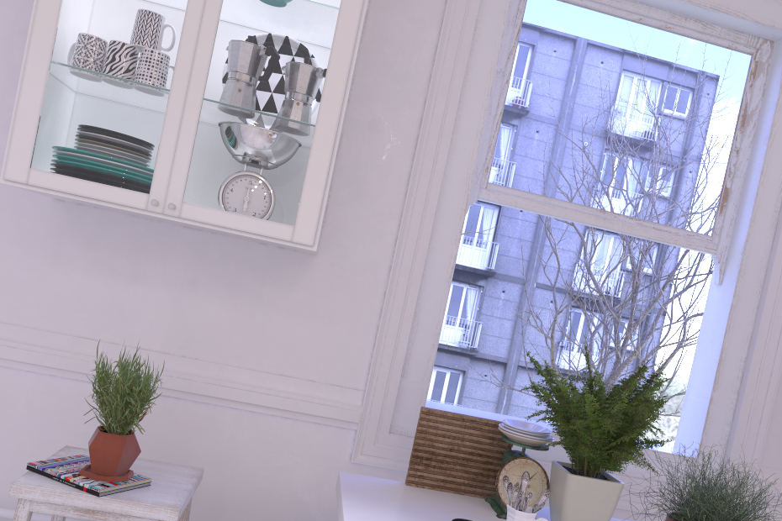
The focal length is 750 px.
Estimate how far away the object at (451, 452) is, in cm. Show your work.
Edge pixels: (412, 446), (501, 464)
True span: about 27.3 cm
Span in the image = sqrt((501 - 412)^2 + (464 - 446)^2) = 91 px
Distance from the camera = focal length * true span / span in the image = 750 * 27.3 / 91 = 225.0 cm
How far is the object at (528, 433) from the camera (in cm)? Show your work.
Edge pixels: (498, 425), (553, 438)
True span: about 16.3 cm
Span in the image = sqrt((553 - 498)^2 + (438 - 425)^2) = 57 px
Distance from the camera = focal length * true span / span in the image = 750 * 16.3 / 57 = 214.5 cm
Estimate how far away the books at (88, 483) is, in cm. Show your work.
Edge pixels: (27, 468), (151, 483)
True span: about 32.3 cm
Span in the image = sqrt((151 - 27)^2 + (483 - 468)^2) = 125 px
Distance from the camera = focal length * true span / span in the image = 750 * 32.3 / 125 = 193.8 cm
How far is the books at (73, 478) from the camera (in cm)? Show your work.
Edge pixels: (27, 465), (150, 482)
True span: about 32.4 cm
Span in the image = sqrt((150 - 27)^2 + (482 - 465)^2) = 124 px
Distance from the camera = focal length * true span / span in the image = 750 * 32.4 / 124 = 196.0 cm
